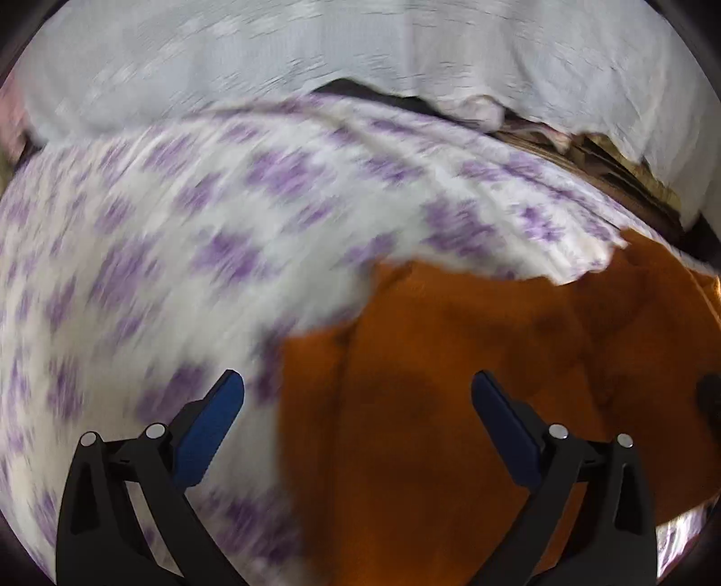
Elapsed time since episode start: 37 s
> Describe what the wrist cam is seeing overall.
A two-fingered gripper with dark arms and blue pads is over a crumpled orange-brown cloth. The cloth lies on white fabric with a purple floral pattern. Behind that there's a pale, whitish sheet or covering, with some dark and brownish material at the right.
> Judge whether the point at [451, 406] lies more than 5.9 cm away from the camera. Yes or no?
yes
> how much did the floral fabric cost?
Can't tell its price from a photo.
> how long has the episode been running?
It's been running for 37 s.
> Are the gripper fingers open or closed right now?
They're open, with a clear gap between the two blue pads.
